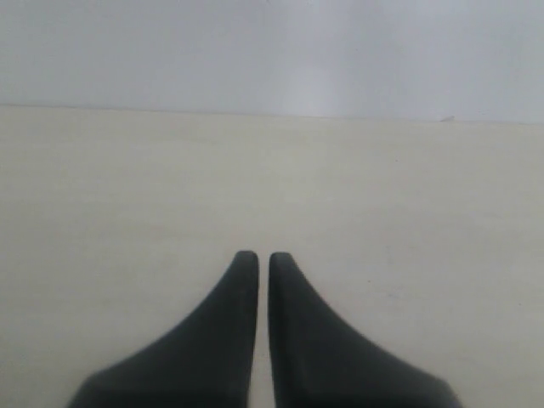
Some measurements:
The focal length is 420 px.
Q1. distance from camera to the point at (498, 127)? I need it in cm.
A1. approx. 69.7 cm

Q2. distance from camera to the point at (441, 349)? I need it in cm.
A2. approx. 32.5 cm

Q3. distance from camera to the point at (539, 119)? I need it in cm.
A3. approx. 71.2 cm

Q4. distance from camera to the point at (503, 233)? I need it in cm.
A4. approx. 45.4 cm

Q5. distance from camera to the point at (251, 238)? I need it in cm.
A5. approx. 42.2 cm

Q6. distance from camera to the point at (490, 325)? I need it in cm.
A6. approx. 34.7 cm

